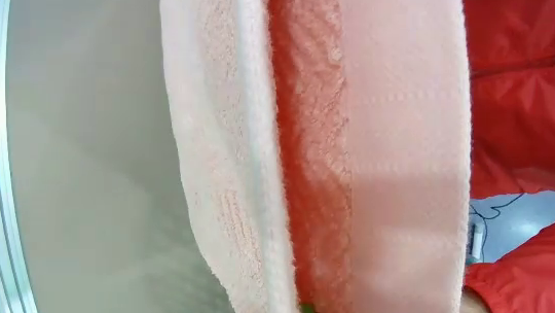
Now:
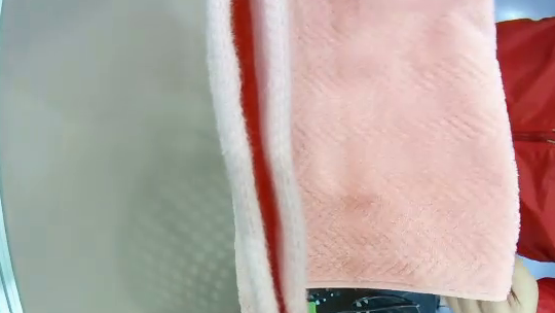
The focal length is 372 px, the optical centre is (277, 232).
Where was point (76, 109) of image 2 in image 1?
[91, 110]
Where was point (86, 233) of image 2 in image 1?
[105, 239]
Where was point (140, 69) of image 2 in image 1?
[157, 66]
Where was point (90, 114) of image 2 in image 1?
[106, 115]
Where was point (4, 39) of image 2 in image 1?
[13, 40]
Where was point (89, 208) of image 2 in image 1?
[108, 213]
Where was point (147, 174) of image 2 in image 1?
[168, 176]
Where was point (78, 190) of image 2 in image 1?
[96, 195]
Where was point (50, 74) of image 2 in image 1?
[63, 74]
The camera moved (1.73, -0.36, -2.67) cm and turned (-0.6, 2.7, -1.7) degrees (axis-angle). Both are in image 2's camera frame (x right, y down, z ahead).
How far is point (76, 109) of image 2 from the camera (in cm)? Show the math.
In image 1: (91, 110)
Lens distortion: too large to triangulate
Depth by eye: about 43.5 cm
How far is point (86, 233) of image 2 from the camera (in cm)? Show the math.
In image 1: (105, 239)
Lens distortion: too large to triangulate
Depth by eye: about 48.3 cm
